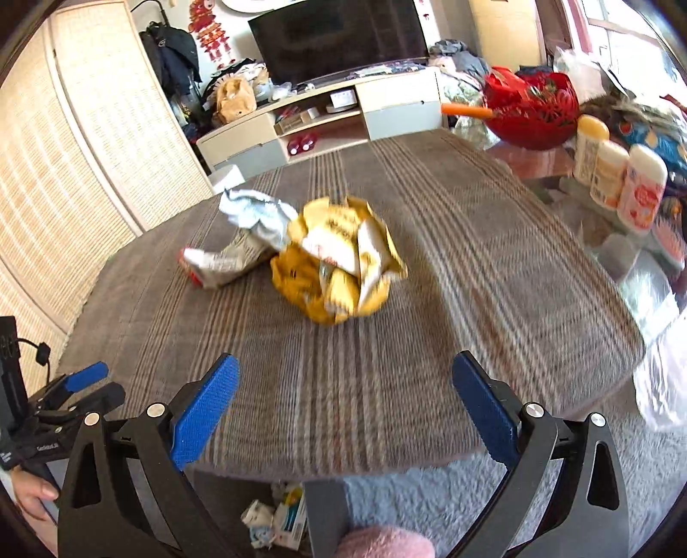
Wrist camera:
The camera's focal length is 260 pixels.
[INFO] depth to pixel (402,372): 17.1 centimeters
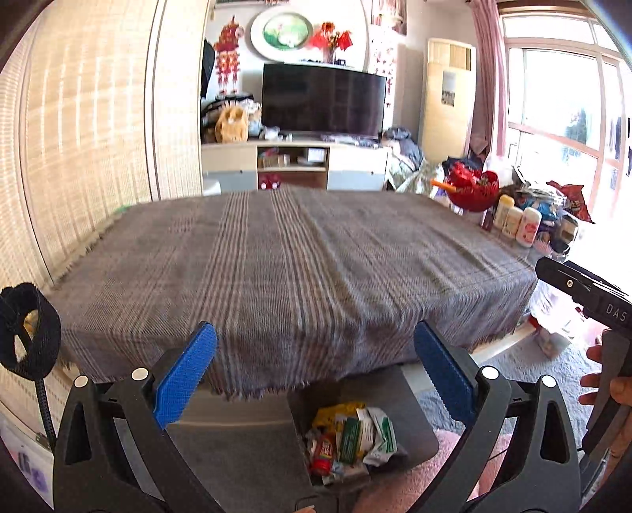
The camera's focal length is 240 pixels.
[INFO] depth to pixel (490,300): 33.5 centimeters
